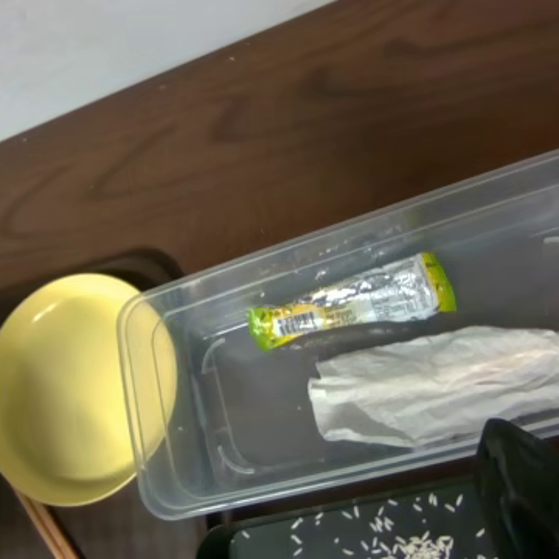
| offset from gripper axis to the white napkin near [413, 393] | 12.1cm right, 12.9cm down |
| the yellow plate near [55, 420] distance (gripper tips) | 37.3cm |
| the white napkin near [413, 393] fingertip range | 25.9cm |
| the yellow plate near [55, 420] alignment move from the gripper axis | 14.3cm left, 21.8cm down |
